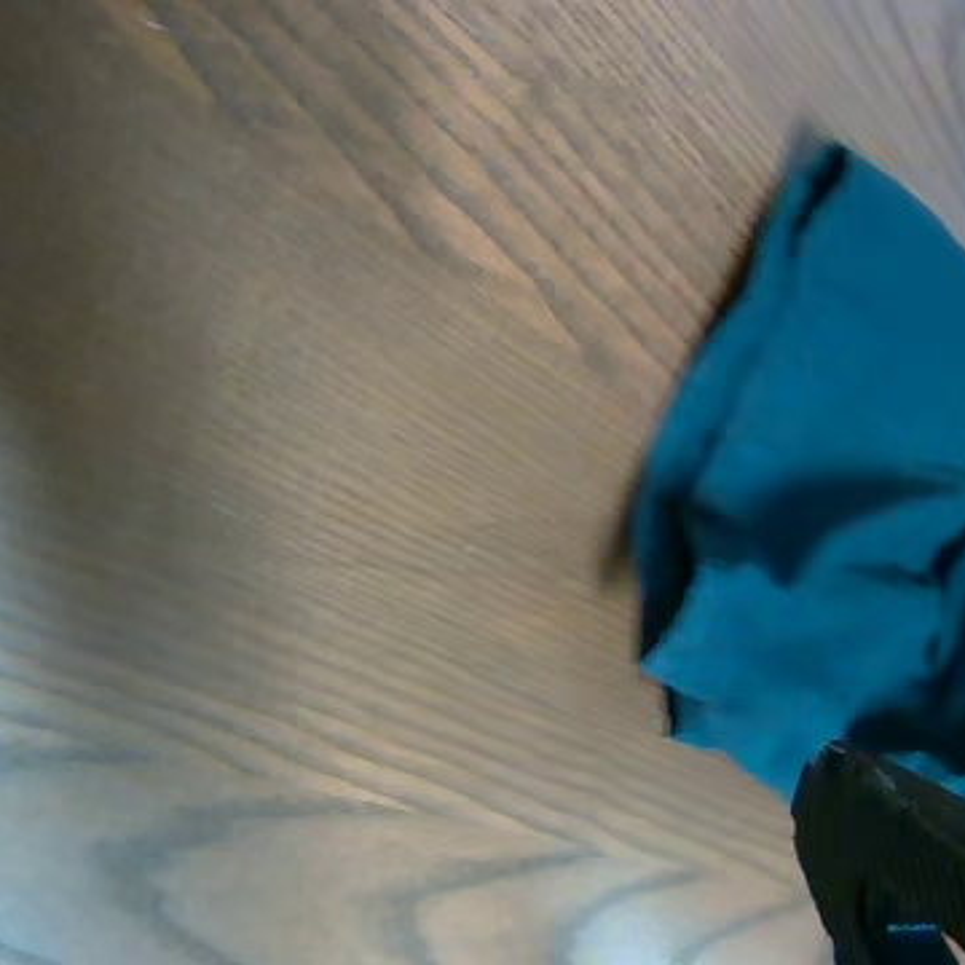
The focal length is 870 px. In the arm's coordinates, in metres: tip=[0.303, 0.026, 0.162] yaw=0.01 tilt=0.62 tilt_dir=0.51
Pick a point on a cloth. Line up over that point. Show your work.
Cloth: pixel (939, 580)
Where the gripper would land: (51, 511)
Gap right in the image ≈ 0.420 m
Gap up in the image ≈ -0.071 m
Image right, in the arm's axes = (cos(yaw), sin(yaw)) = (cos(0.01), sin(0.01)) = (1.000, 0.010)
Image up, in the arm's axes = (-sin(yaw), cos(yaw)) = (-0.010, 1.000)
Move = gap right × image right + gap up × image up = 0.420 × (1.000, 0.010) + (-0.071) × (-0.010, 1.000) = (0.421, -0.067) m
Target = tip + move = (0.303, 0.026) + (0.421, -0.067) = (0.724, -0.041) m
Distance to move = √(0.421² + (-0.067)²) = 0.426 m
Lined up before moving (within 0.02 m)? 0.426 ≥ 0.02, so no
